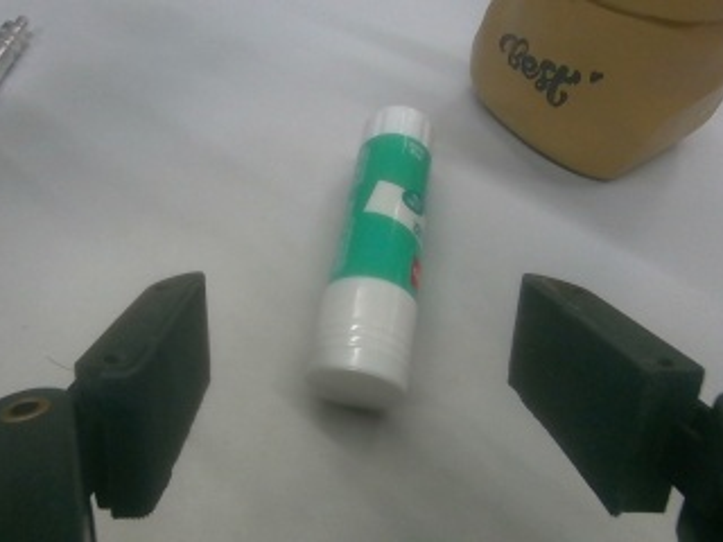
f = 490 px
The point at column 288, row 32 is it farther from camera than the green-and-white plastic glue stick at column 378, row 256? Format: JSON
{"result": true}
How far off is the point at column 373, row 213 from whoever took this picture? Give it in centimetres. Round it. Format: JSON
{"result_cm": 14}
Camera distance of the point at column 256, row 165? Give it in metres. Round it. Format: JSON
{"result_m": 0.18}
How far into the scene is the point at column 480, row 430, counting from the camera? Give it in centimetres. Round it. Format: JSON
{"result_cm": 13}
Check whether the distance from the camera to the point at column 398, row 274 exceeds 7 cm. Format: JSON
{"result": true}
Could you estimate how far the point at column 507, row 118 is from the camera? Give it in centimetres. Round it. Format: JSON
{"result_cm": 19}
